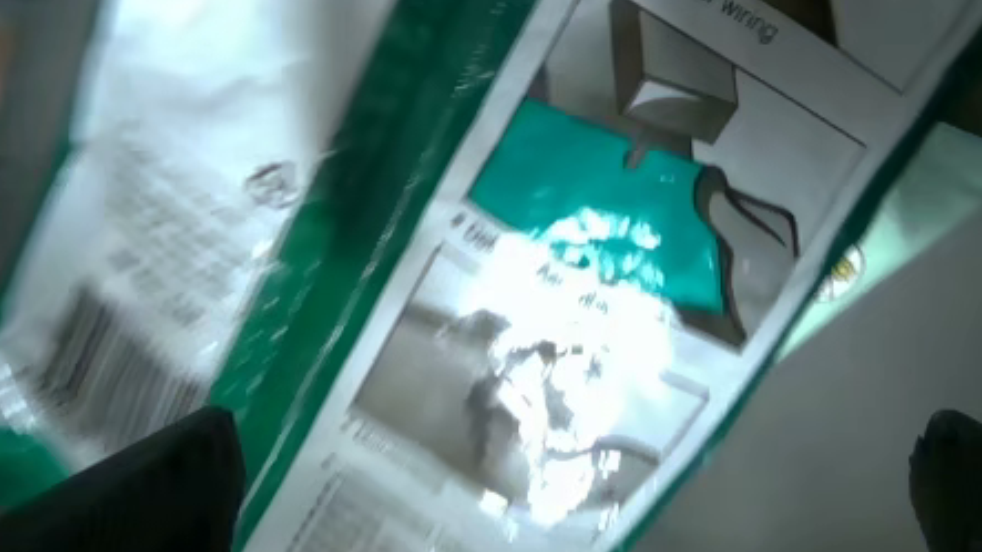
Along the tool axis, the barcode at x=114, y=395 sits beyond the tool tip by 3.9 centimetres.
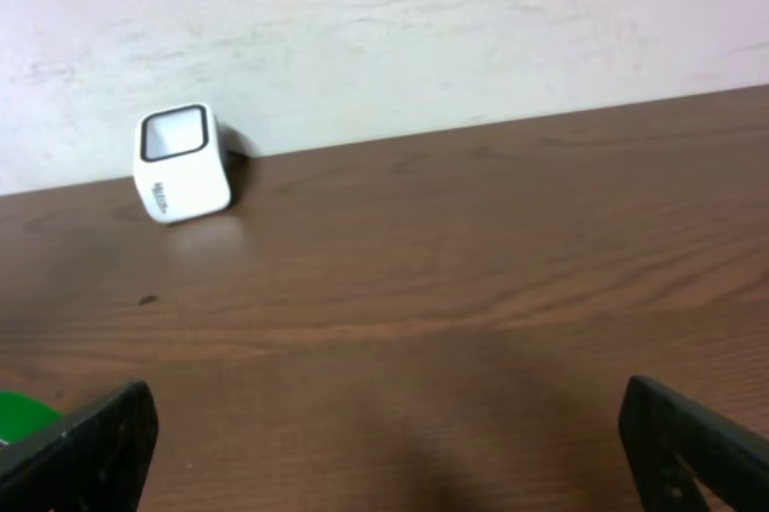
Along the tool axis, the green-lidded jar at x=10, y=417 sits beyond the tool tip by 8.9 centimetres.
